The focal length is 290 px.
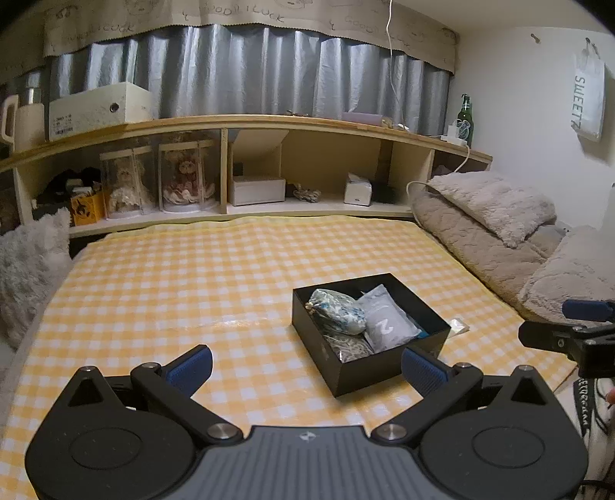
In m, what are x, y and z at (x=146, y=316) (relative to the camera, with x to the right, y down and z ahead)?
(-0.278, 0.062, 0.440)

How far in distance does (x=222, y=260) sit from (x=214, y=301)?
143mm

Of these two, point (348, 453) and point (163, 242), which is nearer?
point (348, 453)

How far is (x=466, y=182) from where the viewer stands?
2.565 ft

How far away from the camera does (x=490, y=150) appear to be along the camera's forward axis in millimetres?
961

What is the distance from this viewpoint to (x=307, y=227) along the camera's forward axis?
81.4 centimetres

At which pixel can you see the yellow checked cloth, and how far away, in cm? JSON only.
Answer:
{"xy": [192, 292], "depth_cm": 51.5}

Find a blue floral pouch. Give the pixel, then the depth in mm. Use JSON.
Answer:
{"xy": [338, 312], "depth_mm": 420}

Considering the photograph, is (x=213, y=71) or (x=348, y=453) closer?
(x=348, y=453)

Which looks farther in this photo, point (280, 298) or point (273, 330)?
point (280, 298)

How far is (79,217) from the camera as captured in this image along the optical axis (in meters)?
0.678

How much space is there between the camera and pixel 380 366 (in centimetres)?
36.7

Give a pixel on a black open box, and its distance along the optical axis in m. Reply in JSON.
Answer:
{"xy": [388, 367], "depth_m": 0.377}

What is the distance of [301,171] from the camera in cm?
103.7

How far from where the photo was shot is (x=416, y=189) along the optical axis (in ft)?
3.201

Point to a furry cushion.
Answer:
(27,265)

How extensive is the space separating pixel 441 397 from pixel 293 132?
3.433 feet

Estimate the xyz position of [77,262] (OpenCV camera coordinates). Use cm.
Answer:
(-55.9, -4.4, 53.3)

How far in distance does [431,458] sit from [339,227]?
81.4cm

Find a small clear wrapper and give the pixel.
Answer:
[457,327]

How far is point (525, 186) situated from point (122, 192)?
126.9 cm

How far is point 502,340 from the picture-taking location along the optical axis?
466mm
